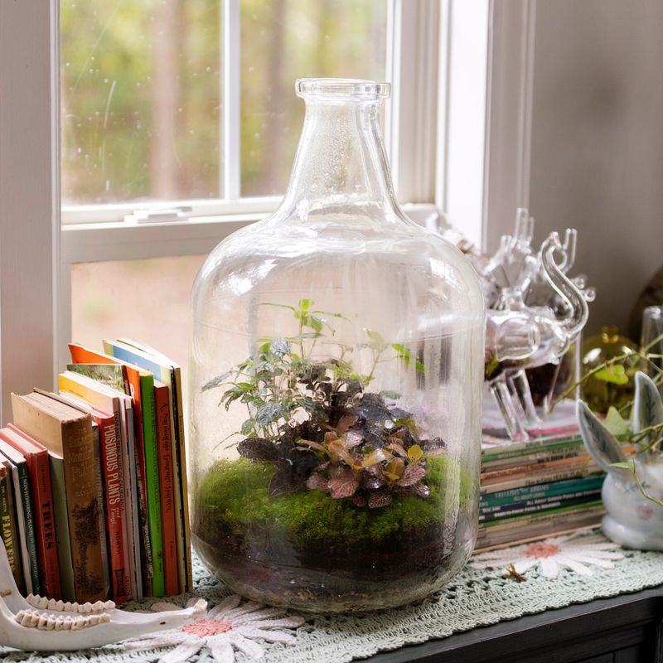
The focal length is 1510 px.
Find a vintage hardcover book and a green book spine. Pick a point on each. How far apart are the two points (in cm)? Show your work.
Vintage hardcover book: at (176, 403), depth: about 138.7 cm
Green book spine: at (152, 483), depth: about 138.8 cm
Difference in the image plane: about 7.7 cm
Depth difference = 138.8 - 138.7 = 0.1 cm
Straight-line distance = sqrt(difference in the image plane^2 + depth difference^2) = sqrt(7.7^2 + 0.1^2) = 7.7 cm
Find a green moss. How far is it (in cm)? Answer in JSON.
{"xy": [314, 508], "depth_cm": 132.9}
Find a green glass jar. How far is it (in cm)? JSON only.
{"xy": [610, 375], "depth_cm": 166.1}
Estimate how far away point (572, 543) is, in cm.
156.1
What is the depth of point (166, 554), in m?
1.407
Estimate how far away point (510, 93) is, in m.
1.787
